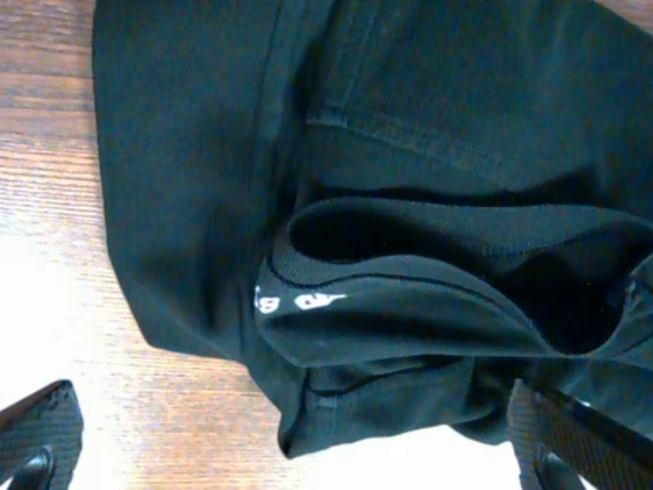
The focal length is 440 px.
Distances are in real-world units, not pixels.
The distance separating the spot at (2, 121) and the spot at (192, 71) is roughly 7 centimetres.
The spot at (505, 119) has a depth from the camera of 17 centimetres.
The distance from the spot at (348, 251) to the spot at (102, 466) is 16 centimetres.
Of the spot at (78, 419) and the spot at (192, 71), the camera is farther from the spot at (192, 71).
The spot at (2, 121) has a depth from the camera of 15 centimetres.
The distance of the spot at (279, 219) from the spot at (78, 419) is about 10 centimetres.
